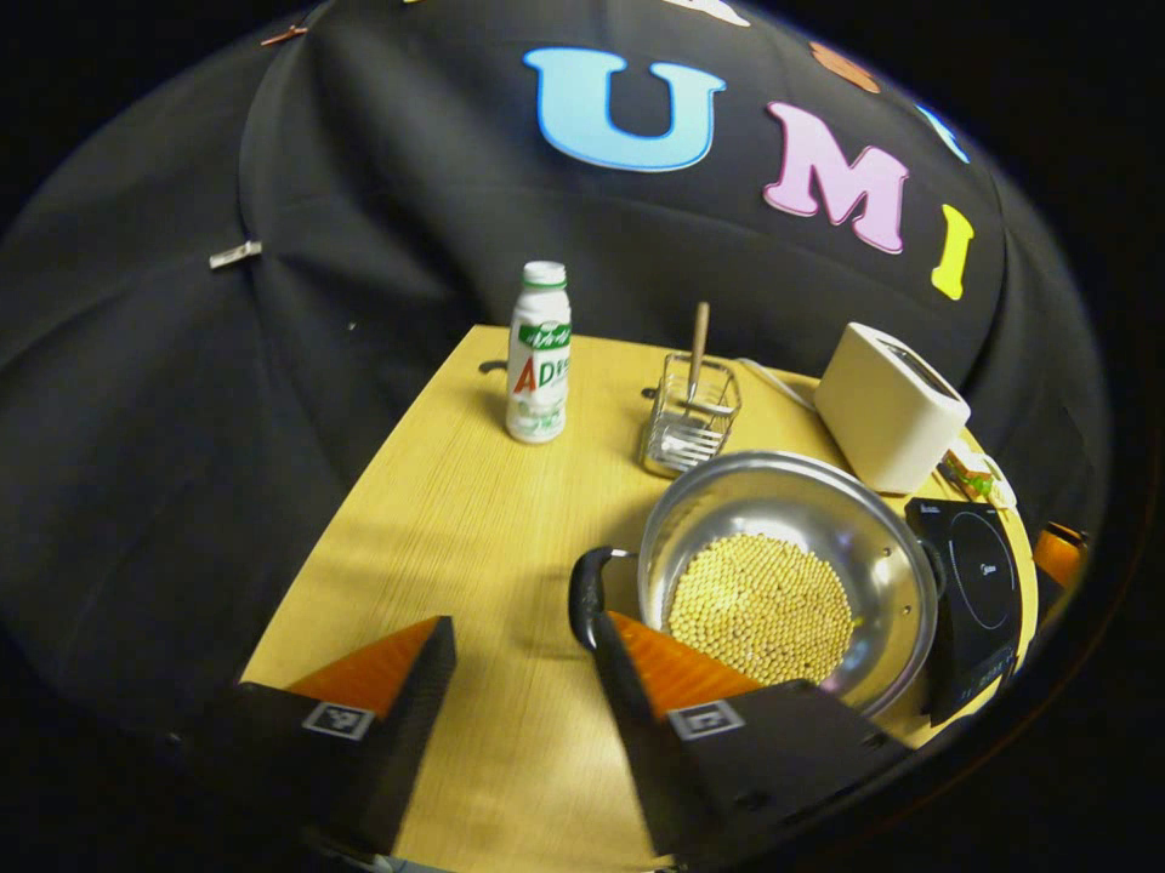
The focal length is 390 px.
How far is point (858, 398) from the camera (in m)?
0.385
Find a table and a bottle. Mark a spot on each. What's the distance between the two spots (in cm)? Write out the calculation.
Table: at (464, 509), depth ≈ 33.4 cm
Bottle: at (539, 352), depth ≈ 33.2 cm
Gap in the image plane ≈ 16.8 cm
Depth gap = 33.4 − 33.2 = 0.2 cm
Distance = √(gap in the image plane² + depth gap²) = √(16.8² + 0.2²) = 16.8 cm
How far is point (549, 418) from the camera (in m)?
0.390
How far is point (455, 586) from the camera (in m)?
0.273
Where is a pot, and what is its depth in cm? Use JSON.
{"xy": [791, 571], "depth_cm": 28.0}
